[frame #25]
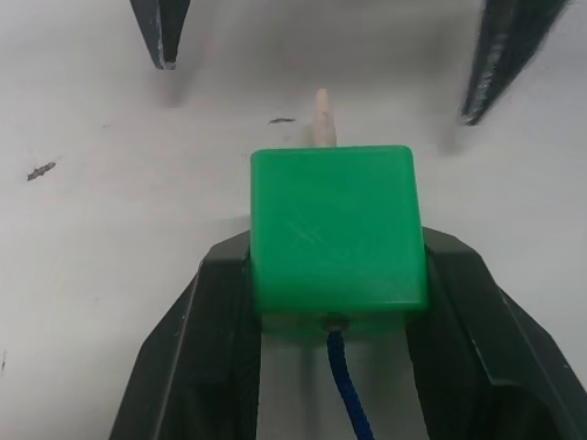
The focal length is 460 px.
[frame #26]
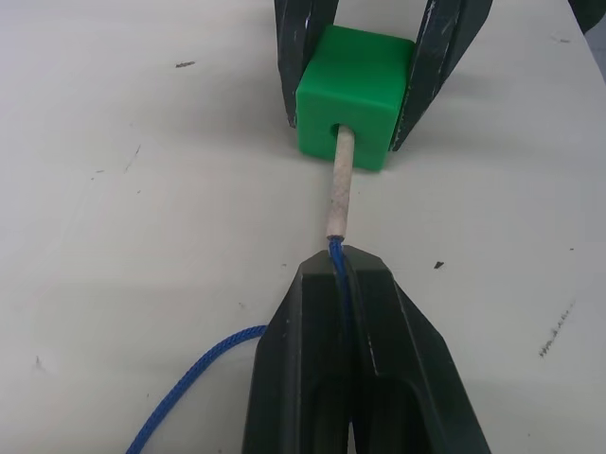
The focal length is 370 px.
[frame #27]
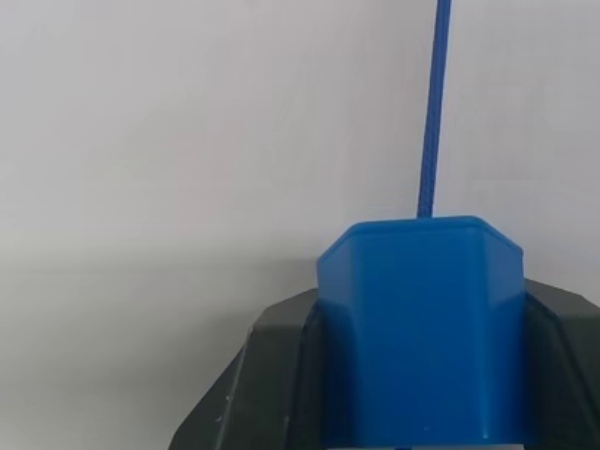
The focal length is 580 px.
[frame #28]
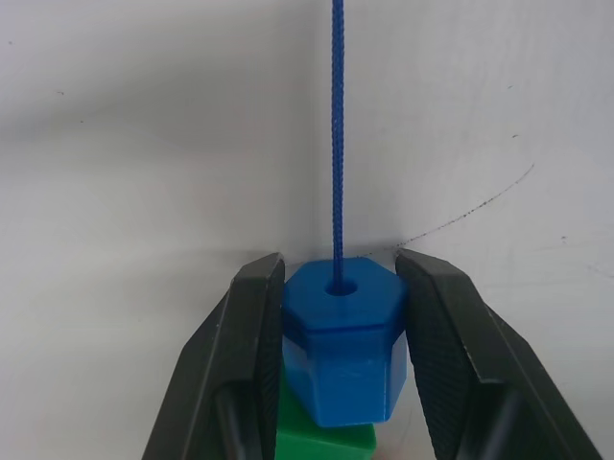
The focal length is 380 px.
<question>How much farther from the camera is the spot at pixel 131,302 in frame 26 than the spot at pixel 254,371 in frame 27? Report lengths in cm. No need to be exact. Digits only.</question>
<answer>3</answer>
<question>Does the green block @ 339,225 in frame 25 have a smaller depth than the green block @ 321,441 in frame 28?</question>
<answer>Yep</answer>
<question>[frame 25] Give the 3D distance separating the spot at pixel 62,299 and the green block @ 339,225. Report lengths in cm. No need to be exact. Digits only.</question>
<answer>7</answer>
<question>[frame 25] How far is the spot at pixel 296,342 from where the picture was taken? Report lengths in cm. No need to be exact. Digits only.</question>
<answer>9</answer>
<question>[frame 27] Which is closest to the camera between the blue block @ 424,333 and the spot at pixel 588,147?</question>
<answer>blue block @ 424,333</answer>
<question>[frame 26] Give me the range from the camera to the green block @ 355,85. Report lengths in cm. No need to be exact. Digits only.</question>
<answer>10</answer>
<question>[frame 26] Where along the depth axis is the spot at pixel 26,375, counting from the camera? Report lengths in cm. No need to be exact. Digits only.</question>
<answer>9</answer>
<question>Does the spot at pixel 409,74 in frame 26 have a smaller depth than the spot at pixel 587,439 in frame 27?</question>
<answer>Nope</answer>
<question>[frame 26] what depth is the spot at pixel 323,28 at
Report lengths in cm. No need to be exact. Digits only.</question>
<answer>11</answer>
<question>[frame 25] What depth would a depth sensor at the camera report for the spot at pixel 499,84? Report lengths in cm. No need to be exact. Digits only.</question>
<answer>9</answer>
